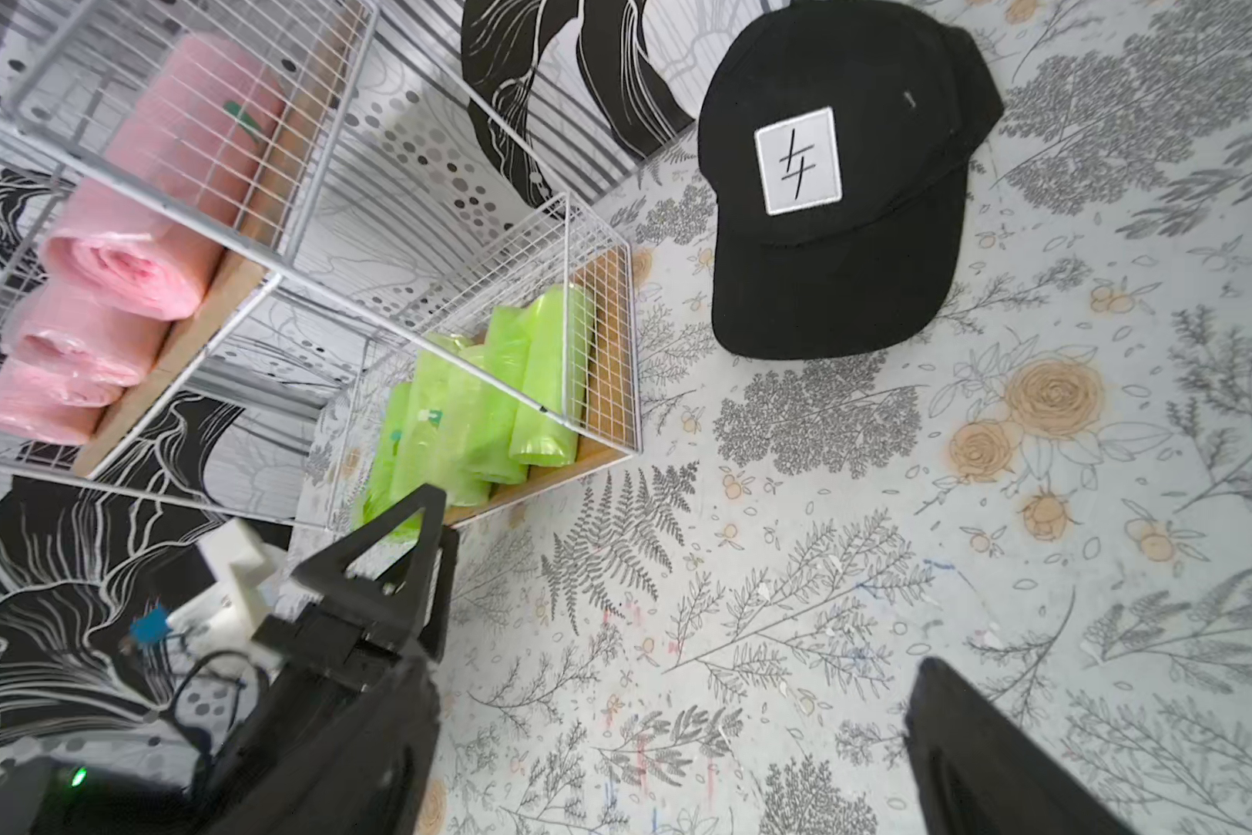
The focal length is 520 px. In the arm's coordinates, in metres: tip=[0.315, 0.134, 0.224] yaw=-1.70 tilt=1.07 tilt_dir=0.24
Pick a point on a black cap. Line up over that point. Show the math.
Black cap: at (850, 112)
Where the gripper would land: (918, 688)
Offset right in the image ≈ 0.036 m, after correcting for the viewing angle (in raw pixels, the point is left of the landing spot)
Offset up in the image ≈ 0.272 m
Image right, in the arm's axes = (cos(yaw), sin(yaw)) = (cos(-1.70), sin(-1.70)) = (-0.129, -0.992)
Image up, in the arm's axes = (-sin(yaw), cos(yaw)) = (0.992, -0.129)
Move = offset right × image right + offset up × image up = 0.036 × (-0.129, -0.992) + 0.272 × (0.992, -0.129) = (0.265, -0.071) m
New position = tip + move = (0.315, 0.134) + (0.265, -0.071) = (0.580, 0.063) m
Distance to move = √(0.265² + (-0.071)²) = 0.274 m
Lined up already (within 0.02 m)? 0.274 ≥ 0.02, so no
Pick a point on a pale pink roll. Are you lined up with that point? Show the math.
Pale pink roll: at (198, 128)
Where the gripper would land: (918, 688)
Offset right in the image ≈ -0.213 m
Offset up in the image ≈ 0.212 m
Image right, in the arm's axes = (cos(yaw), sin(yaw)) = (cos(-1.70), sin(-1.70)) = (-0.129, -0.992)
Image up, in the arm's axes = (-sin(yaw), cos(yaw)) = (0.992, -0.129)
Move = offset right × image right + offset up × image up = -0.213 × (-0.129, -0.992) + 0.212 × (0.992, -0.129) = (0.238, 0.184) m
New position = tip + move = (0.315, 0.134) + (0.238, 0.184) = (0.553, 0.318) m
Distance to move = √(0.238² + 0.184²) = 0.301 m
Lined up (within 0.02 m)? 0.301 ≥ 0.02, so no
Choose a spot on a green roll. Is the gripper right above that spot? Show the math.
Green roll: at (542, 442)
Where the gripper would land: (918, 688)
Offset right in the image ≈ -0.225 m
Offset up in the image ≈ 0.152 m
Image right, in the arm's axes = (cos(yaw), sin(yaw)) = (cos(-1.70), sin(-1.70)) = (-0.129, -0.992)
Image up, in the arm's axes = (-sin(yaw), cos(yaw)) = (0.992, -0.129)
Move = offset right × image right + offset up × image up = -0.225 × (-0.129, -0.992) + 0.152 × (0.992, -0.129) = (0.180, 0.204) m
New position = tip + move = (0.315, 0.134) + (0.180, 0.204) = (0.495, 0.338) m
Distance to move = √(0.180² + 0.204²) = 0.272 m
Lined up (within 0.02 m)? 0.272 ≥ 0.02, so no
